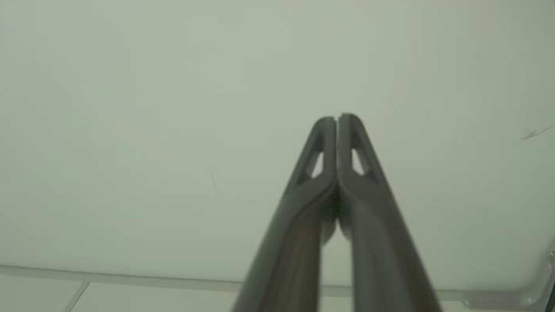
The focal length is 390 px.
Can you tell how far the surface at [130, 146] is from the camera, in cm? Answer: 92.2 cm
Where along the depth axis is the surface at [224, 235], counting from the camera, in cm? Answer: 103.8 cm
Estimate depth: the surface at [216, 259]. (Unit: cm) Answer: 109.5 cm
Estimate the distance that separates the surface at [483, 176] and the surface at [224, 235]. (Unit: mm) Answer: 653 mm
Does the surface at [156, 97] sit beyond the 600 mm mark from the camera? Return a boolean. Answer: true
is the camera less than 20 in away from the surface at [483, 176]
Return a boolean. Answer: false
